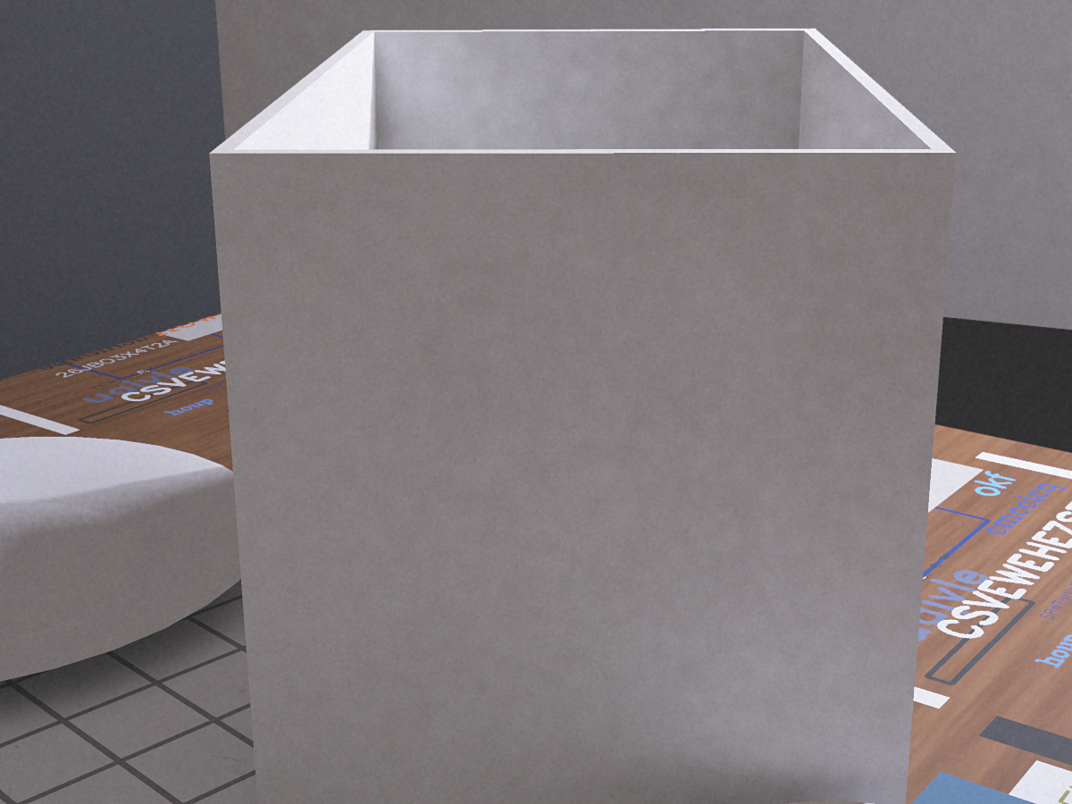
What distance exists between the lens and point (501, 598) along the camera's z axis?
0.477 meters

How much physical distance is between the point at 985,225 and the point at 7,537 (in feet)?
11.073

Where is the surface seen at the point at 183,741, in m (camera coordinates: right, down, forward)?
(-0.124, 0.120, 0.570)

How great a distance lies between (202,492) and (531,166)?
37.1 cm

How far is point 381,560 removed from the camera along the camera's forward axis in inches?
18.70

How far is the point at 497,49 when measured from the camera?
716mm

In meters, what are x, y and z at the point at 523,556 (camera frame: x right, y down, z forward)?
(-0.004, 0.045, 0.473)

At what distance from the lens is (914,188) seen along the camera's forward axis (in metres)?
0.433

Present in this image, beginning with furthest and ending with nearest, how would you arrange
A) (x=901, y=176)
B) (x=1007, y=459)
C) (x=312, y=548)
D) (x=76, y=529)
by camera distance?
(x=1007, y=459) → (x=76, y=529) → (x=312, y=548) → (x=901, y=176)

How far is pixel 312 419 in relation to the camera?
18.16 inches

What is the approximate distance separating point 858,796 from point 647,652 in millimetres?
81

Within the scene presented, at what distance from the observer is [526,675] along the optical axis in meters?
0.486

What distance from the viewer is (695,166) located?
0.433 m

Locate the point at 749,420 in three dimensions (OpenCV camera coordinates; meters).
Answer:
(0.060, 0.005, 0.456)

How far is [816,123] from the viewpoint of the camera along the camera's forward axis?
667 mm

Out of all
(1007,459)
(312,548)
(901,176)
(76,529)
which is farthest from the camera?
(1007,459)

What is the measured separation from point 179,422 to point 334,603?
1.419 ft

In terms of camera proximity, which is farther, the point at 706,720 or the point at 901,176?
the point at 706,720

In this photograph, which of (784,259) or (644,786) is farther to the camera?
(644,786)

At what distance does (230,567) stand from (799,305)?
12.46 inches

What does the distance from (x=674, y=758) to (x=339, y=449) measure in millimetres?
140

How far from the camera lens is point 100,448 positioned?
0.807 meters

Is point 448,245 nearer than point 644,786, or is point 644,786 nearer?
point 448,245
